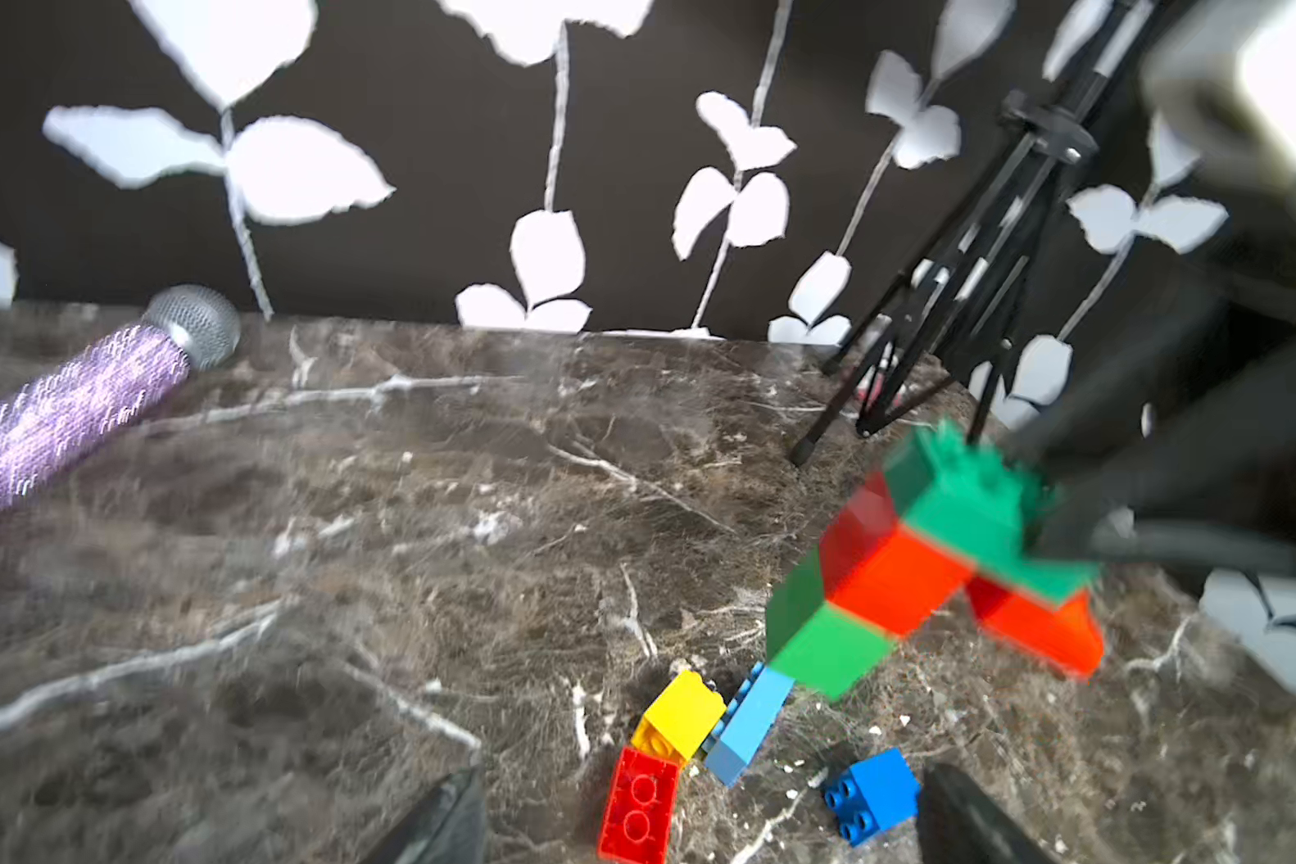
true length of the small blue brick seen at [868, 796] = 5 cm.
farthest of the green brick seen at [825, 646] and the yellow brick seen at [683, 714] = The yellow brick.
